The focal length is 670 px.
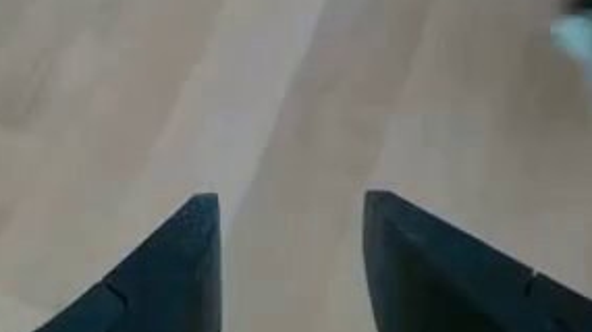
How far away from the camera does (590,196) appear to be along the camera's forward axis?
29.1 centimetres

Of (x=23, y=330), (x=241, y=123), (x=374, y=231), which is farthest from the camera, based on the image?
(x=241, y=123)

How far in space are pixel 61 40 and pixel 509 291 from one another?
0.283 metres

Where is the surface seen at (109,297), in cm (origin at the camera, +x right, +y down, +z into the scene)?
(-2.0, 1.4, 7.0)

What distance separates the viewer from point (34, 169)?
292 mm

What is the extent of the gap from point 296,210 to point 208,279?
0.204m

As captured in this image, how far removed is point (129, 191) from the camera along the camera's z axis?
0.948ft

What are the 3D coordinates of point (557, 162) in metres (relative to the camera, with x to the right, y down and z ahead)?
(0.108, -0.002, 0.295)

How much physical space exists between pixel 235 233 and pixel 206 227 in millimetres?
195

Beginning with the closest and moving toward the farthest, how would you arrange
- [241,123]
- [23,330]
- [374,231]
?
[374,231], [23,330], [241,123]

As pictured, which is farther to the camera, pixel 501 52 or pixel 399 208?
pixel 501 52

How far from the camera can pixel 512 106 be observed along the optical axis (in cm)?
30.3

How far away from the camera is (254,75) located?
307 millimetres

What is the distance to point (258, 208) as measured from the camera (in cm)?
28.8

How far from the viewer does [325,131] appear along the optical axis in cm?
29.9

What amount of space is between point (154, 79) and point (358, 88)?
0.306 ft

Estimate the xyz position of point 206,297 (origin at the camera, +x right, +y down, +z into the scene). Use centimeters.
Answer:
(-1.1, 1.6, 8.3)

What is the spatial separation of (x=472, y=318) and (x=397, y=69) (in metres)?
0.245

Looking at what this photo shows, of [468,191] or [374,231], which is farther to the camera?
[468,191]

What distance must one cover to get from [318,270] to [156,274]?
0.207 meters

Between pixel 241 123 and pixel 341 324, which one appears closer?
pixel 341 324

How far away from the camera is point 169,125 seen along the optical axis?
299 millimetres

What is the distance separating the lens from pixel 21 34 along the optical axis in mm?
313
